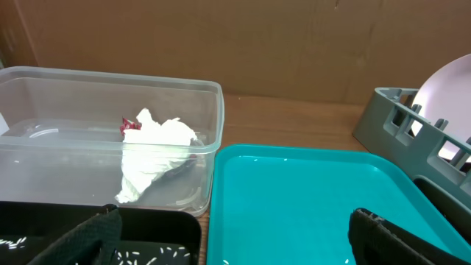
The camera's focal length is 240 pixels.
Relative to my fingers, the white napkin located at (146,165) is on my left.
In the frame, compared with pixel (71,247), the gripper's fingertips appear higher.
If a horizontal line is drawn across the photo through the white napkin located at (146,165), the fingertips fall below it.
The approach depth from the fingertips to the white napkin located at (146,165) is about 6.8 inches.
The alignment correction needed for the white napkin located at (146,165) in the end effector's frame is 4.3 inches to the left and 3.6 inches down.
